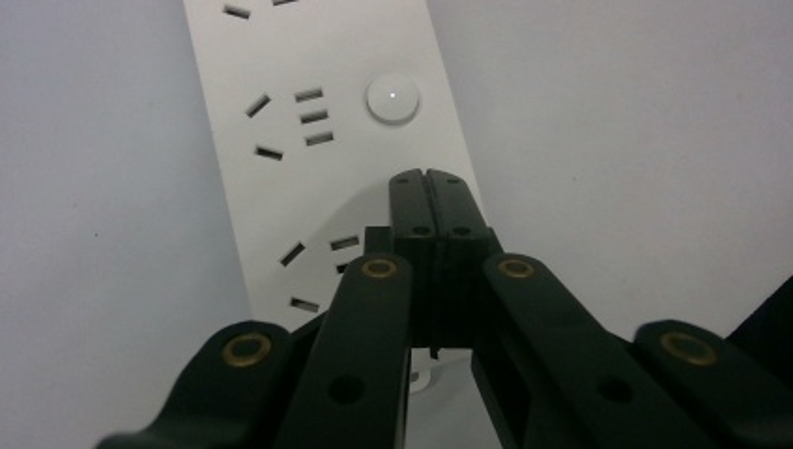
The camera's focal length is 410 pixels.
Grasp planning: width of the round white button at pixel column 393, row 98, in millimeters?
15 mm, roughly.
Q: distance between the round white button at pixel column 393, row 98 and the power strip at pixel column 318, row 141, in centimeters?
Around 2.5 cm, point to point.
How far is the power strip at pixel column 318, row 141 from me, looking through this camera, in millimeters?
It's 117 mm away.
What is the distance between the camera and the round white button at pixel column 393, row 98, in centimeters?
The round white button at pixel column 393, row 98 sits about 11.6 cm away.
